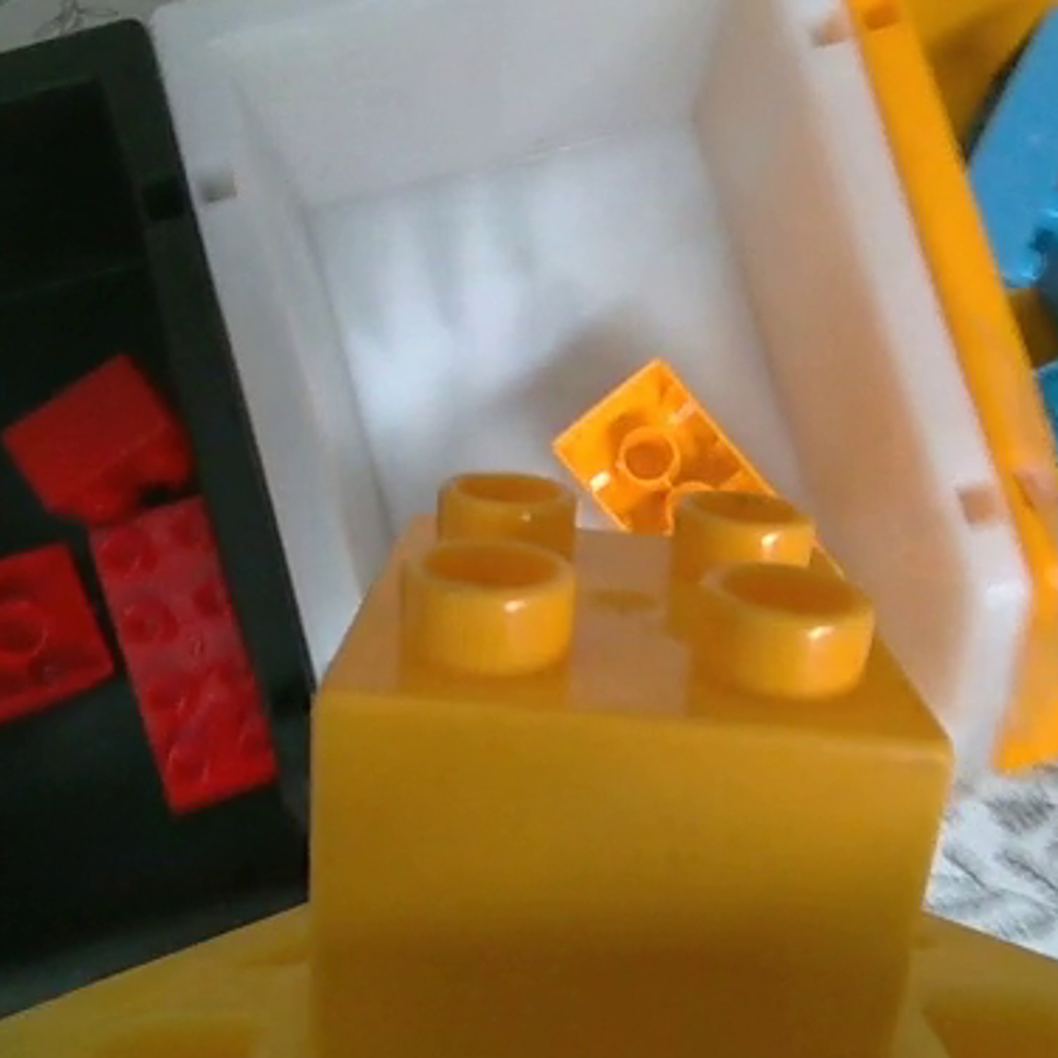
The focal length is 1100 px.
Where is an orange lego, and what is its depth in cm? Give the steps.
Position in the image: (644, 450)
Edge pixels: (607, 512), (713, 423)
Apparent size = √((713 − 607)² + (512 − 423)²) = 138 px
Actual size ≈ 3.1 cm
Distance from the camera = focal length × actual size / apparent size = 1100 × 3.1 / 138 = 24.7 cm
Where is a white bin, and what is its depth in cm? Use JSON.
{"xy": [520, 162], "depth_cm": 26.9}
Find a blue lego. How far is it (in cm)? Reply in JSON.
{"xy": [1034, 134], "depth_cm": 24.1}
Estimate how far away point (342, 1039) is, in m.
0.06
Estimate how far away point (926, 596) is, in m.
0.21
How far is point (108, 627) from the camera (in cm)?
25.6
